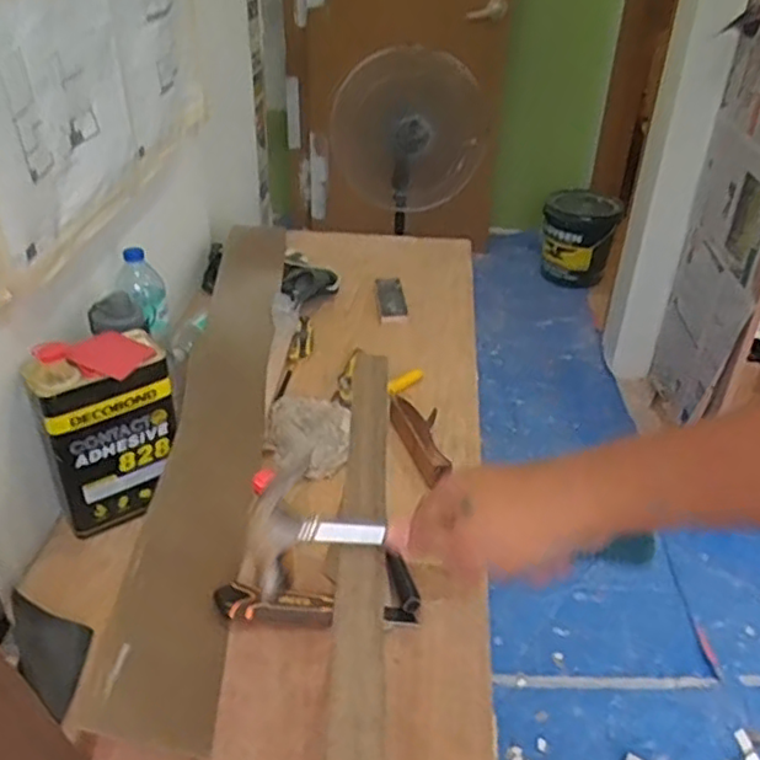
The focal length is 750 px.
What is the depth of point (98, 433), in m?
0.952
